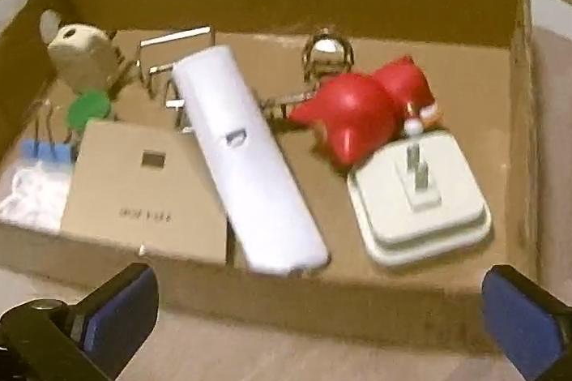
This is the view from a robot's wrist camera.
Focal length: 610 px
### How wide is the red toy at column 355, row 110, so I know how far to open the claw?
1) 1.8 cm
2) 4.0 cm
3) 8.8 cm
2)

### Could you tell me how long the red toy at column 355, row 110 is in the real world?
1) 6.3 cm
2) 3.1 cm
3) 4.4 cm
4) 2.2 cm
1)

